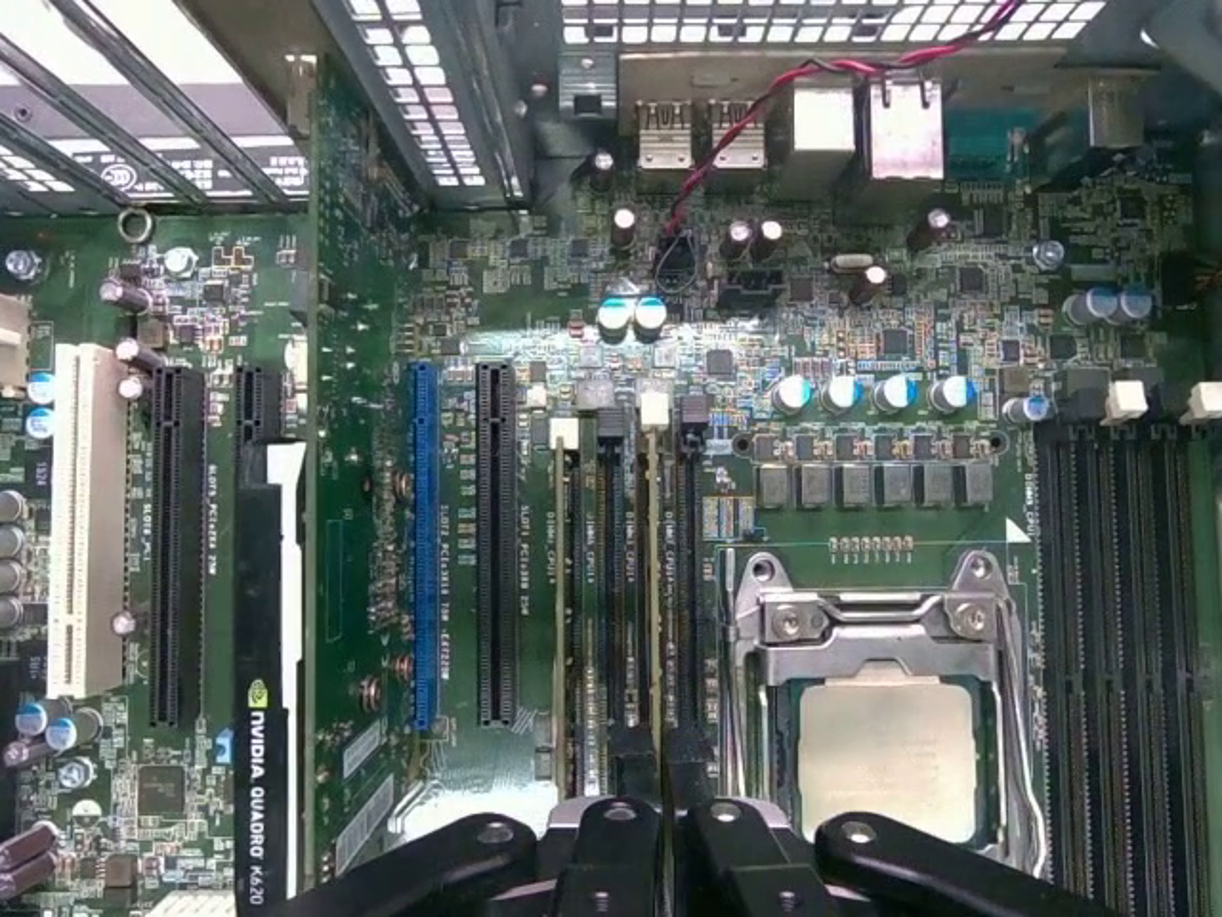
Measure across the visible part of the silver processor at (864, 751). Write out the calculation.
Actual span ≈ 4.3 cm
Opposite edges: (799, 751), (974, 751)
Span in the image = 974 − 799 = 175 px
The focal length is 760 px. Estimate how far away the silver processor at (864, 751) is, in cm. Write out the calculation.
Depth = focal length × actual span / span in the image = 760 × 4.3 / 175 = 18.7 cm
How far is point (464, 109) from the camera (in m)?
0.150
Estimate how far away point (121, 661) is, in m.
0.190
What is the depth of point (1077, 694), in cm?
18.7
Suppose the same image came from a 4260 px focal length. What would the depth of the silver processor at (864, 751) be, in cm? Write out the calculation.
Depth = focal length × actual span / span in the image = 4260 × 4.3 / 175 = 104.7 cm
